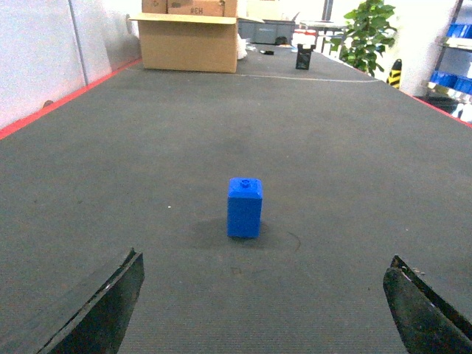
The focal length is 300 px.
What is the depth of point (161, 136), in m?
0.726
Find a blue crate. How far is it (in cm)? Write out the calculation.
Pixel: (245, 191)
Edges: (243, 236), (245, 177)
Size in pixels = √((245 - 243)² + (236 - 177)²) = 59 px
True size ≈ 8.2 cm
Depth = focal length × true size / size in pixels = 300 × 8.2 / 59 = 41.7 cm
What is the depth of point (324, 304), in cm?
33.0
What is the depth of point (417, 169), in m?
0.641
